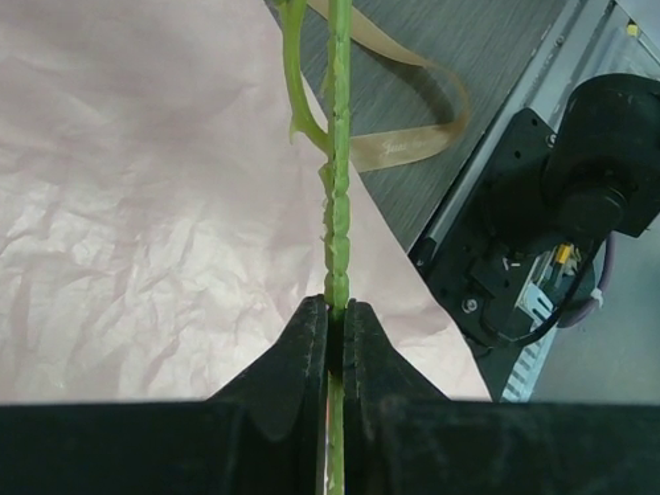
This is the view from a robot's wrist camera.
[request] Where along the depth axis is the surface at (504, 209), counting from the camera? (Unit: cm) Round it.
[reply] 40 centimetres.
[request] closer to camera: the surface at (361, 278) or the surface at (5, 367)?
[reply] The surface at (5, 367).
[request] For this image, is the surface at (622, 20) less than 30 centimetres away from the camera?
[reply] No.
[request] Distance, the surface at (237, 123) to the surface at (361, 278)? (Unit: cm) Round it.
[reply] 12 centimetres.
